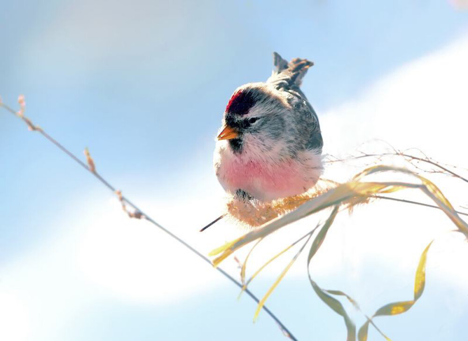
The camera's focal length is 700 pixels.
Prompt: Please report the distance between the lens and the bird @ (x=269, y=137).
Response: 15.6 in

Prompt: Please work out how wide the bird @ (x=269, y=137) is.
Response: 2.3 in

